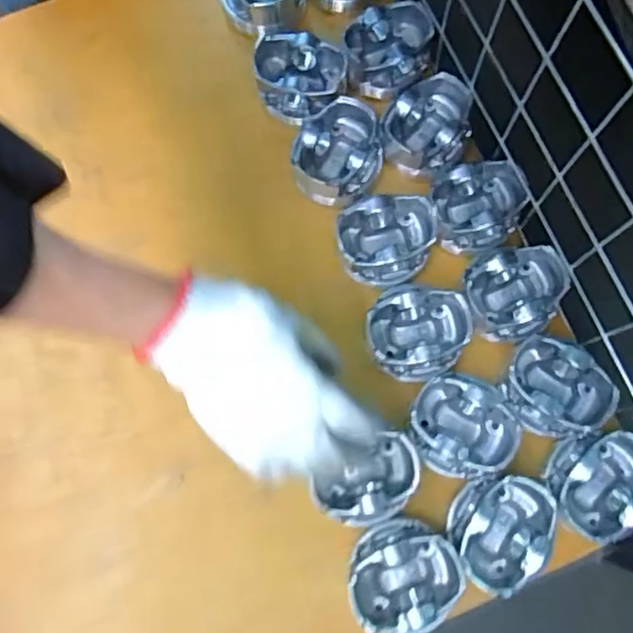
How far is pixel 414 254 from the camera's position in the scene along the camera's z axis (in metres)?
0.519

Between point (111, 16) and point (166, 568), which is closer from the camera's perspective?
point (166, 568)

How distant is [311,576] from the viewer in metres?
0.525

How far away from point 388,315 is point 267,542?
213 millimetres

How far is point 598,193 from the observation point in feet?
1.302

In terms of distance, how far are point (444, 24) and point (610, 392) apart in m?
0.330

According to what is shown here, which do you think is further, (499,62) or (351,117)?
(351,117)

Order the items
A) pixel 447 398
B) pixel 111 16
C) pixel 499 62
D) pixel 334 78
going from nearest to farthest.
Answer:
pixel 499 62
pixel 447 398
pixel 334 78
pixel 111 16

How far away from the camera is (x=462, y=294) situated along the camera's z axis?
49.7 centimetres

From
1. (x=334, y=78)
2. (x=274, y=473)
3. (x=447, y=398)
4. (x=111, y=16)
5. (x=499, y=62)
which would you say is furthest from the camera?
(x=111, y=16)

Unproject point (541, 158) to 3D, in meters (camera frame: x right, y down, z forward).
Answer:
(0.165, -0.116, 0.457)

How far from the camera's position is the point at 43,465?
52.5cm

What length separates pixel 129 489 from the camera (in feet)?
1.686

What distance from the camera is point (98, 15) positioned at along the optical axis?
2.052 feet

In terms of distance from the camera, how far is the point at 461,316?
0.504 metres

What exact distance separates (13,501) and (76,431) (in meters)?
0.071

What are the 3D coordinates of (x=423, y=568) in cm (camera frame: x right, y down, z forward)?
(8.2, 19.1, 49.1)

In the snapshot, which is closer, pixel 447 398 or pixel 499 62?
pixel 499 62

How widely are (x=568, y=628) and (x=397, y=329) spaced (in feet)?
1.149

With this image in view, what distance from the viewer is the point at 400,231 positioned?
546mm

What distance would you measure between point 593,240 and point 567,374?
0.117 m

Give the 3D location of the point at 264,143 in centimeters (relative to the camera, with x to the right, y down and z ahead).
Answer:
(-4.9, -16.5, 59.8)

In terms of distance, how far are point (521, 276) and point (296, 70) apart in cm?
26.8
